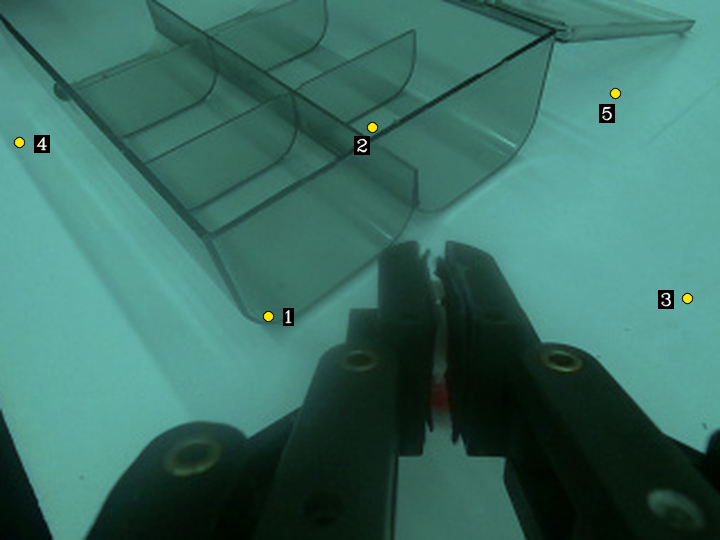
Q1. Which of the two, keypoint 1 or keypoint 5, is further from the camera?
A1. keypoint 5

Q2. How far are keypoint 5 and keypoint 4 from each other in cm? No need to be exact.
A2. 25 cm

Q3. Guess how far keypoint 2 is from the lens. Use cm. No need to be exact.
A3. 20 cm

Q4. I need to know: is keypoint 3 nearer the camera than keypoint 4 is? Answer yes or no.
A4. yes

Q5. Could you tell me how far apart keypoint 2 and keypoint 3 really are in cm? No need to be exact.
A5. 13 cm

